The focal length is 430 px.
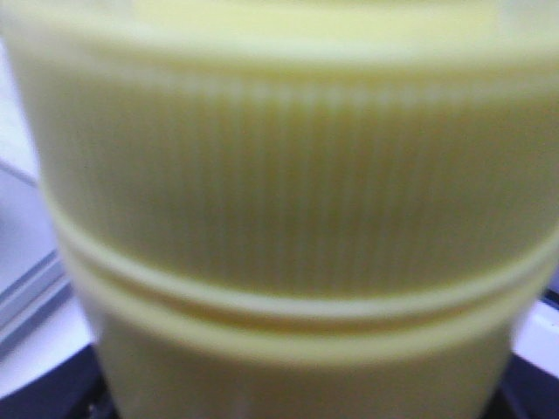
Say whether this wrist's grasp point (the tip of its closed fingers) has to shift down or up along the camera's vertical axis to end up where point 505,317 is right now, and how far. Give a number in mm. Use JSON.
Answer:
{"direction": "down", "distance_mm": 26}

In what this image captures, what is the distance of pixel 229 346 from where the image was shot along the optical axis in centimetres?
8.7

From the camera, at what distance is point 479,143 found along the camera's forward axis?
0.15 m

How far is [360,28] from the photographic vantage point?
0.17 metres

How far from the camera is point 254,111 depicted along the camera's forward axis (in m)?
0.13

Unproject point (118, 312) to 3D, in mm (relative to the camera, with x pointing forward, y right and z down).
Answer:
(131, -48, 35)

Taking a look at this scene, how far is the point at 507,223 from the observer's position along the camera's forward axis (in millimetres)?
181

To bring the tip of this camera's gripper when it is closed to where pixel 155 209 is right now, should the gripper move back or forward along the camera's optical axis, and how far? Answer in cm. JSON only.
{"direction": "forward", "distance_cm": 2.5}

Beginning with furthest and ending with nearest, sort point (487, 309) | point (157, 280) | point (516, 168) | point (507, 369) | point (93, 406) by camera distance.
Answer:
1. point (487, 309)
2. point (516, 168)
3. point (157, 280)
4. point (507, 369)
5. point (93, 406)

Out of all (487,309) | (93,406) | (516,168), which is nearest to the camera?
(93,406)

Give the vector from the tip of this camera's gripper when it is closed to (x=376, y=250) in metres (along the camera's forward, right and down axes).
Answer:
(0.018, 0.028, -0.016)

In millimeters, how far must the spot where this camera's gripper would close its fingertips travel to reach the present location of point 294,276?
18

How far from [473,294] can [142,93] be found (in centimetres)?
15.1

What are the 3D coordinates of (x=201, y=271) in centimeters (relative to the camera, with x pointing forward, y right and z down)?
(13.7, -2.4, 2.3)

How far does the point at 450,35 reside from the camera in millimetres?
188

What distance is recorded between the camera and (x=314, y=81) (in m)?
0.14

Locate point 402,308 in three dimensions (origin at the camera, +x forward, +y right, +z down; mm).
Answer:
(146, 42, 37)

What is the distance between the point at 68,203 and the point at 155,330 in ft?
0.25

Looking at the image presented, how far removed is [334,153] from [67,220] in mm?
111

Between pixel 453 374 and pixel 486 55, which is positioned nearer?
pixel 453 374

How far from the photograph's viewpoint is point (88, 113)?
15.9 centimetres

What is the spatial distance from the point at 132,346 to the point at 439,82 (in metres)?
0.13

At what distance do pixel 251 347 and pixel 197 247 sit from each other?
0.04 metres

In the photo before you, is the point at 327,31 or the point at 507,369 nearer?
the point at 507,369

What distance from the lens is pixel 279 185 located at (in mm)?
124

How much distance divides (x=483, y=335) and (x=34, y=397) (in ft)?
0.52

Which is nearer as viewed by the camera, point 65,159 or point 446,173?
point 446,173
